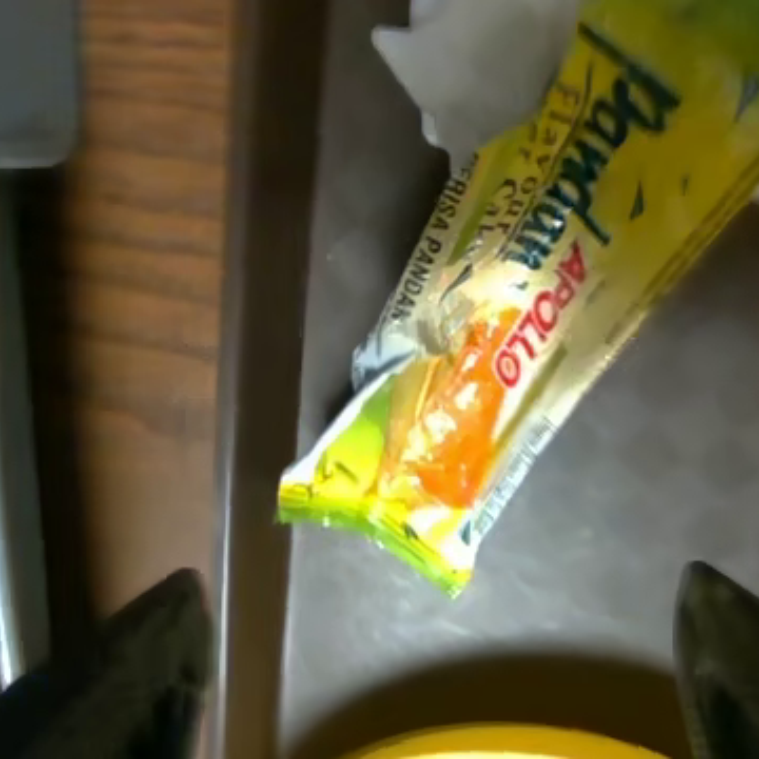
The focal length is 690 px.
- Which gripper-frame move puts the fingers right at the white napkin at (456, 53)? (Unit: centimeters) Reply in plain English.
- The white napkin at (456, 53) is 0.4 cm right, 7.3 cm up and 5.8 cm forward.
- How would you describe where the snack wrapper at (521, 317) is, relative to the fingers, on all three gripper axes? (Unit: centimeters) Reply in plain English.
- That's 1.6 cm right, 2.9 cm up and 4.6 cm forward.
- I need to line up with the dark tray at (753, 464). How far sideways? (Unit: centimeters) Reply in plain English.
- About 7.2 cm right.
